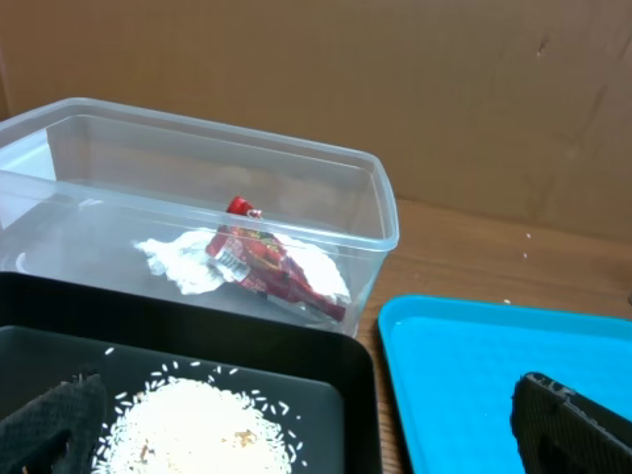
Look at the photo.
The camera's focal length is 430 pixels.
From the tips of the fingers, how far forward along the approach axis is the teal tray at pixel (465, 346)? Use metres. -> ~0.218 metres.
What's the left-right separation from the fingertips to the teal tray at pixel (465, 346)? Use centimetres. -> Right 13.3 centimetres.
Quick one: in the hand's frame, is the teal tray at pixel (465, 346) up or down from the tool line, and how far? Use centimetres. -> Down 17.4 centimetres.
